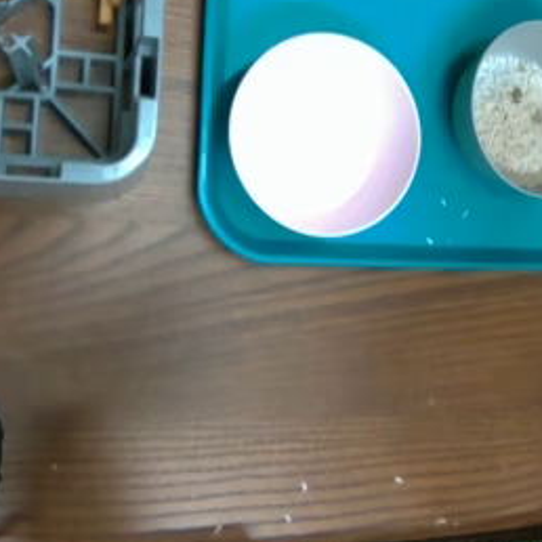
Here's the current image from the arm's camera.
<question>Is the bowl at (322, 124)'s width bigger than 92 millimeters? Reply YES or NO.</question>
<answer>YES</answer>
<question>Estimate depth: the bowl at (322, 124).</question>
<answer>~432 millimeters</answer>
